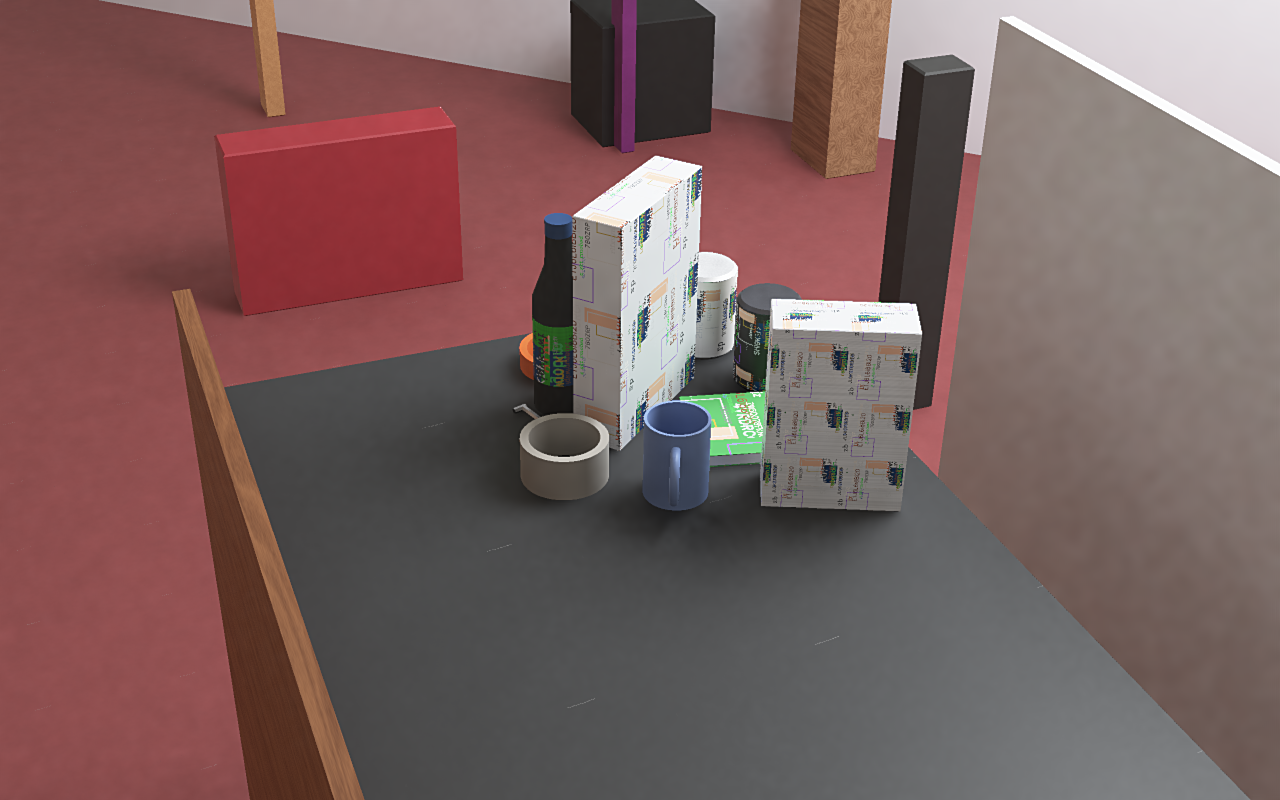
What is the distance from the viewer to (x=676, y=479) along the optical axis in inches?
63.42

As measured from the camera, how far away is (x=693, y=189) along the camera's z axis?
1.76 meters

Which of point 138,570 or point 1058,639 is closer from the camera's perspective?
point 1058,639

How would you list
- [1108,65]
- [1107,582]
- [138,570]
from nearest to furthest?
[1107,582]
[138,570]
[1108,65]

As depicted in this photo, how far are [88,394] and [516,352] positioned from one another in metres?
1.69

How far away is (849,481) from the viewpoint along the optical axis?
165.9cm

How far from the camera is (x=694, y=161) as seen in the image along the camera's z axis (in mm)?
4384

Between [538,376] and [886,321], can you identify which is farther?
[538,376]

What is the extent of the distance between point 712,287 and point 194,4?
3.94 metres

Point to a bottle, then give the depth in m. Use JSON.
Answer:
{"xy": [554, 320], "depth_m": 1.758}

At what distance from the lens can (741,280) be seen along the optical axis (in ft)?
12.44

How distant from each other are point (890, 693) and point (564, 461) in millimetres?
422

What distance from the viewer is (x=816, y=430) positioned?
1629mm

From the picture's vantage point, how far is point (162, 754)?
2441 mm

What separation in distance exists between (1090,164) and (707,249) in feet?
6.75

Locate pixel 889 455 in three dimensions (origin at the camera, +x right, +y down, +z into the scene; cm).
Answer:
(25.3, 5.6, 164.1)

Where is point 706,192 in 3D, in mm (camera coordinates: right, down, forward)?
(173, -540, 4213)

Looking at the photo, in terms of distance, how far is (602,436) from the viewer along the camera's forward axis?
170.2 centimetres
